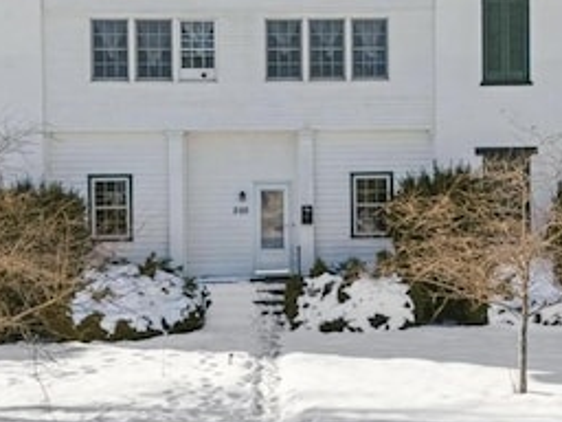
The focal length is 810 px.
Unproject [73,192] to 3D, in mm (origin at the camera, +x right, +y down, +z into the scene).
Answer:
(-3722, -343, 14499)

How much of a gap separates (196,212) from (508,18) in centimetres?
699

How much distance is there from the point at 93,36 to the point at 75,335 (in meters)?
5.89

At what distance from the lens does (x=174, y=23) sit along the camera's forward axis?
49.9 ft

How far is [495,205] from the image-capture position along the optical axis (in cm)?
1196

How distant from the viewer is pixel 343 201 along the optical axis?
1570 centimetres

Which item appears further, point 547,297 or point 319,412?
point 547,297

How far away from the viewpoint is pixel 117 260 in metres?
14.7

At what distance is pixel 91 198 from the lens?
15.3m

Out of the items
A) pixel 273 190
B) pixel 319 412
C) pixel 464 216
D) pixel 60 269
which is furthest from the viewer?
pixel 273 190

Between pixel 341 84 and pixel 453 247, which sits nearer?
pixel 453 247

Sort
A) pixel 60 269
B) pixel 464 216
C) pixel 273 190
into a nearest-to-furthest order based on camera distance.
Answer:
pixel 60 269 < pixel 464 216 < pixel 273 190

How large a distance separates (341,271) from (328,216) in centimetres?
157

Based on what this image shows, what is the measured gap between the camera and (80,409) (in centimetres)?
845

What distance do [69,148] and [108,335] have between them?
14.6 ft

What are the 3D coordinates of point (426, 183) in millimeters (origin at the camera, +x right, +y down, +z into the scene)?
(2518, -484, 14090)

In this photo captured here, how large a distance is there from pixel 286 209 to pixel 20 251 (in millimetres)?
6470

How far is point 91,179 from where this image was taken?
15.3 metres

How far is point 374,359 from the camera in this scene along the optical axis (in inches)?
433

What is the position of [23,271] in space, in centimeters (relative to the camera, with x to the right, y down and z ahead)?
(-277, 64, 871)

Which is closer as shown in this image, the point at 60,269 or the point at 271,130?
the point at 60,269

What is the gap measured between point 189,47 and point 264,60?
4.73ft

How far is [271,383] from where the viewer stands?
9.76m
